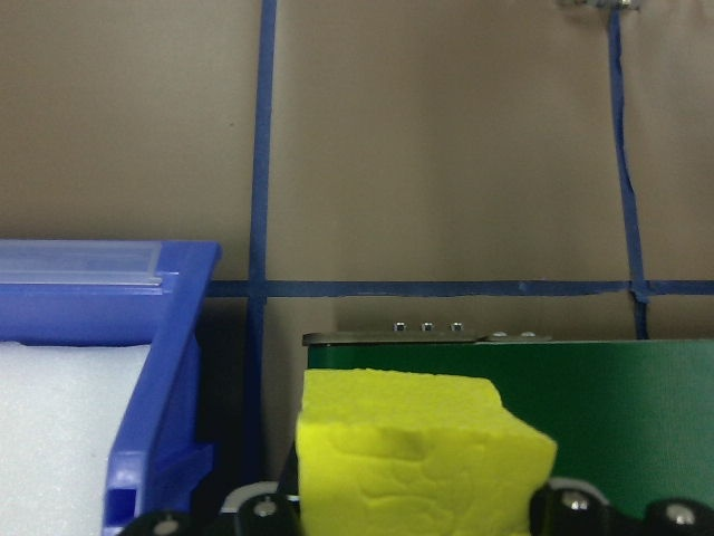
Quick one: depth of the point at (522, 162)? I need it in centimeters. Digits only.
34.2
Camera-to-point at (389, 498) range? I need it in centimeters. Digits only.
11.0
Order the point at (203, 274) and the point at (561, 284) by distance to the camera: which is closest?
point at (203, 274)
